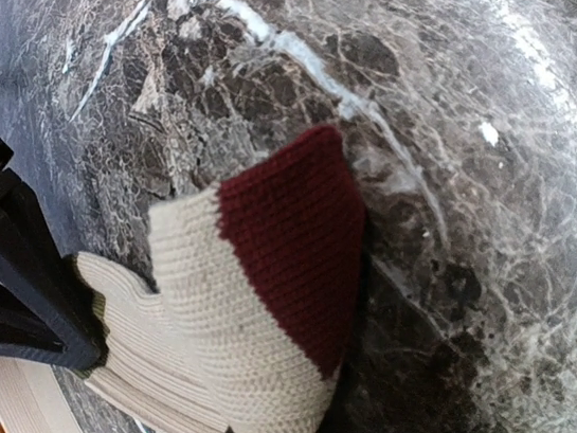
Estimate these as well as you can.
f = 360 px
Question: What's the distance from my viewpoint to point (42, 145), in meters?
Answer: About 0.170 m from the camera.

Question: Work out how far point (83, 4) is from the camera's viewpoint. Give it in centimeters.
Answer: 14.0 cm, roughly.

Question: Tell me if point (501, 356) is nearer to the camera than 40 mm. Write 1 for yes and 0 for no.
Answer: 0

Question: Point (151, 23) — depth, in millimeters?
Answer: I'd estimate 113 mm.

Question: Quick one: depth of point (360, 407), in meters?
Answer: Roughly 0.088 m from the viewpoint.

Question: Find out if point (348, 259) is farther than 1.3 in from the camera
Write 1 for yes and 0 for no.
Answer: 1

